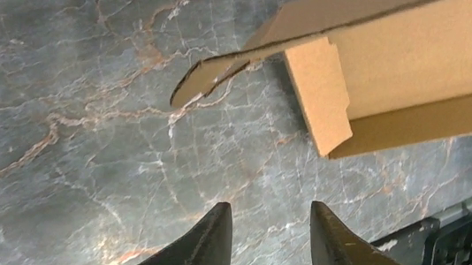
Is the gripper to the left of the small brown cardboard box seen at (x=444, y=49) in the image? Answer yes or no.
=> yes
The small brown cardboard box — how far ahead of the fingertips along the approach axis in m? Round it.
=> 0.09 metres or so.
